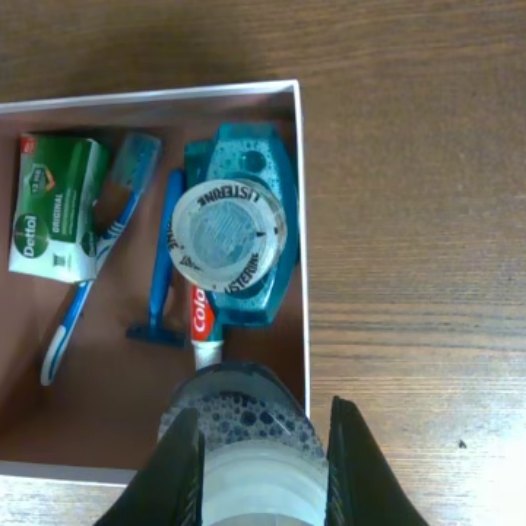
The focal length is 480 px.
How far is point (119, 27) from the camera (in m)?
0.302
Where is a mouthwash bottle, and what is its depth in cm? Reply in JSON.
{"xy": [234, 219], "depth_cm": 12.9}
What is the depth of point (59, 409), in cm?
33.6
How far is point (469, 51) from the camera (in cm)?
27.3
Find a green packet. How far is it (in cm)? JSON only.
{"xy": [65, 161], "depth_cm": 28.2}
